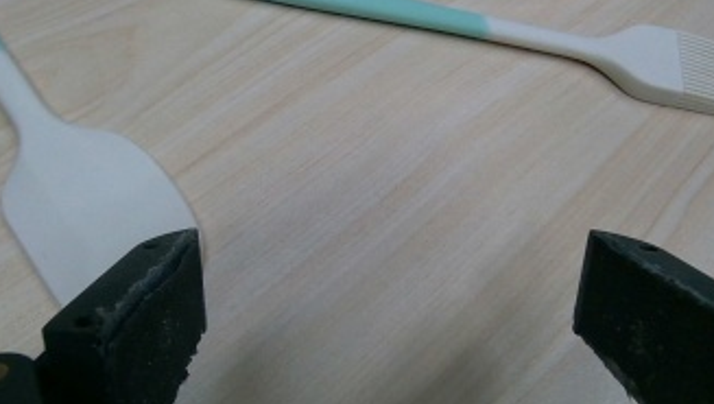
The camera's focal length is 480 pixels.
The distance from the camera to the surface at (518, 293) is 0.13 meters.
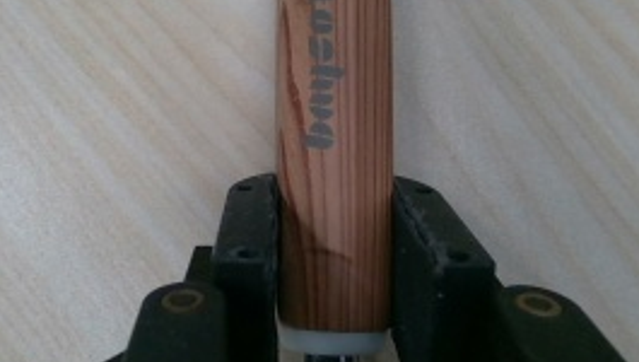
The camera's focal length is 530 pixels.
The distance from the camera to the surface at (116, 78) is 0.11 meters.
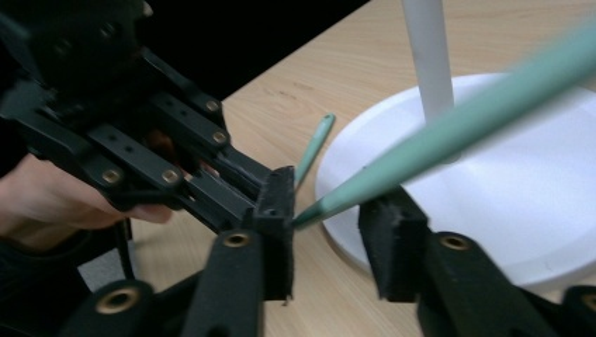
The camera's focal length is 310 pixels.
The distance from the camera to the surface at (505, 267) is 0.16 meters.
